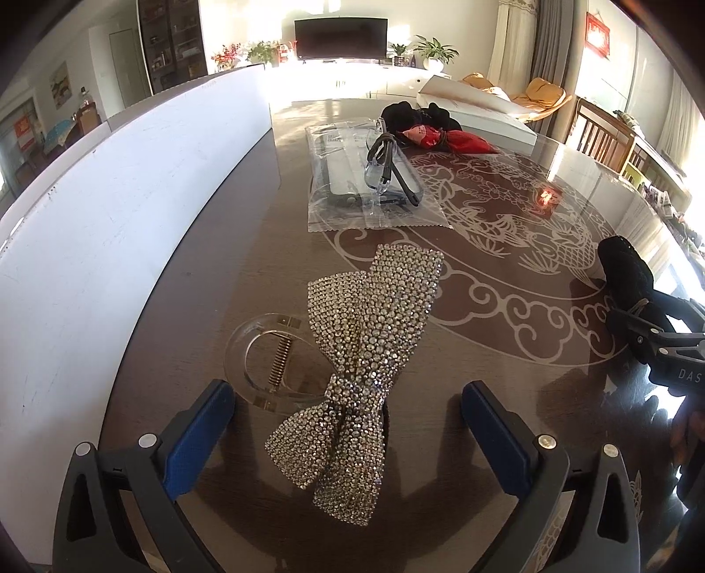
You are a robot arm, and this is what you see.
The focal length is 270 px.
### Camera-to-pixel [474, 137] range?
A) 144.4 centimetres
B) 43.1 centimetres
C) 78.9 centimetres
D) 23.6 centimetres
D

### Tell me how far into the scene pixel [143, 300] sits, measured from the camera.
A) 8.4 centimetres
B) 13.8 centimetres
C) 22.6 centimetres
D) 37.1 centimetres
B

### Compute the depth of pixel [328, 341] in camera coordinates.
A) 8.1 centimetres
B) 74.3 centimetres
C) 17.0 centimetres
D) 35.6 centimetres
A

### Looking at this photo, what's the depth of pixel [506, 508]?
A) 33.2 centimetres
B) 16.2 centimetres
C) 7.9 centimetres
C

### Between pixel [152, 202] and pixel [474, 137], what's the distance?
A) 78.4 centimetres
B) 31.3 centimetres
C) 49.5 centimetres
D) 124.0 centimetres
B

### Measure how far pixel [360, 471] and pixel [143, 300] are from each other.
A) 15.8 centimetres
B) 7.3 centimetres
A

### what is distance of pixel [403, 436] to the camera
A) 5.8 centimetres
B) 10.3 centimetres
B

